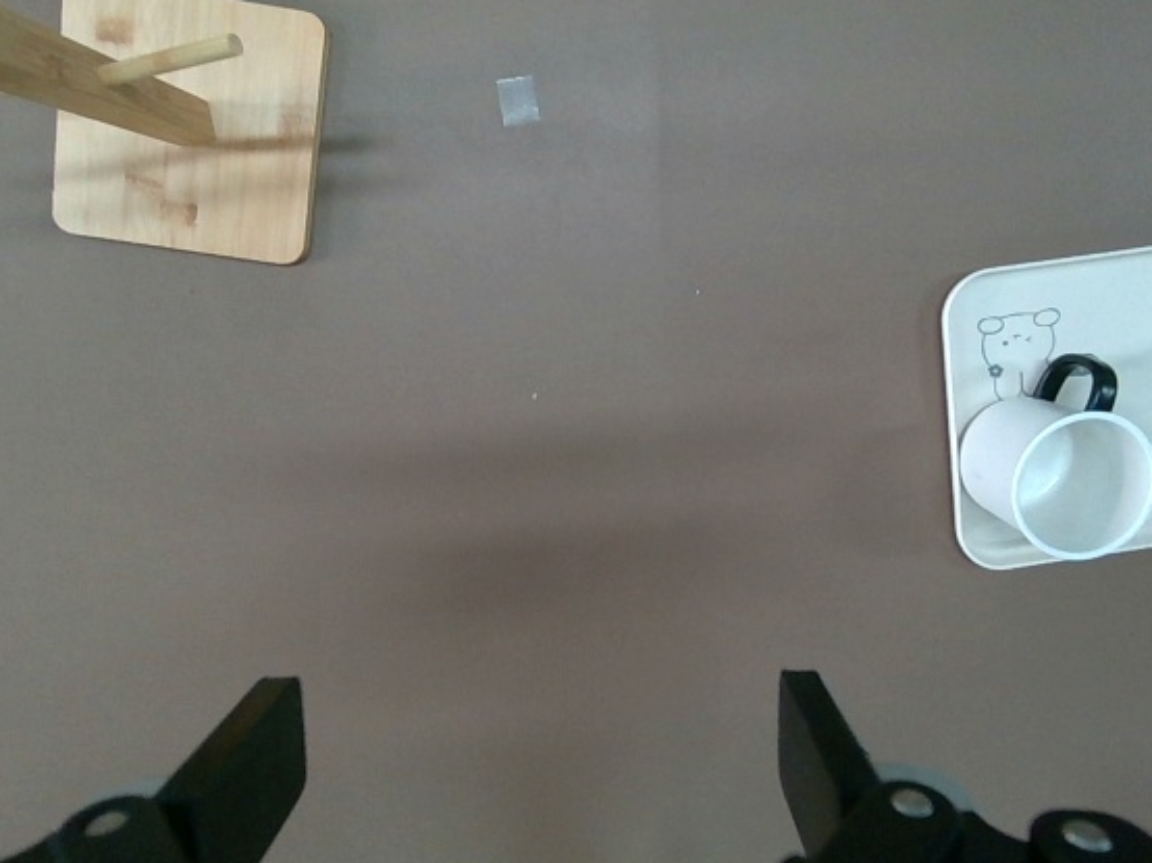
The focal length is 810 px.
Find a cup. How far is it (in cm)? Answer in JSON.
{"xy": [1063, 473], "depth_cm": 58.3}
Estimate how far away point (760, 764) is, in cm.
60.2
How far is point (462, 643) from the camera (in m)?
0.577
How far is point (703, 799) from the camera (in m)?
0.604
